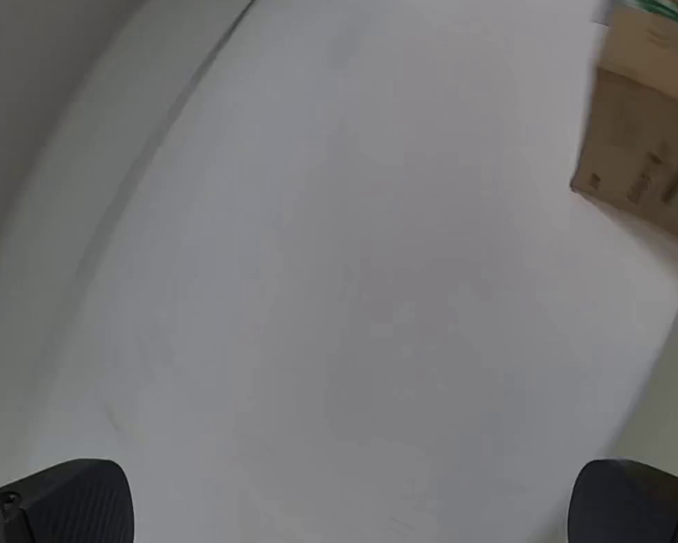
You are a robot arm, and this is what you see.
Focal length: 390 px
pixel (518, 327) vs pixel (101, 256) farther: Pixel (101, 256)
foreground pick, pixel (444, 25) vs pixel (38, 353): Pixel (444, 25)
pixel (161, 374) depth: 5 feet
